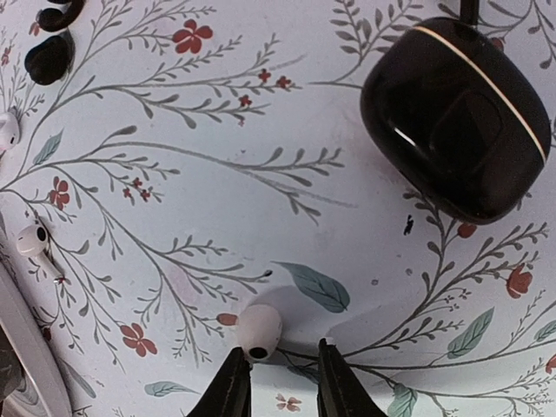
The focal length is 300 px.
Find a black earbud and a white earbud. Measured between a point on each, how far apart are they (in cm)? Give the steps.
Black earbud: pixel (53, 21), depth ≈ 8.9 cm
White earbud: pixel (259, 321), depth ≈ 9.1 cm
Gap across the image ≈ 15.4 cm
Depth gap = 9.1 - 8.9 = 0.2 cm
Straight-line distance = √(gap across the image² + depth gap²) = √(15.4² + 0.2²) = 15.4 cm
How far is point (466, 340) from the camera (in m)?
0.085
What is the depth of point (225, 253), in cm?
9.6
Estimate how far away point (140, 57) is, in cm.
9.1
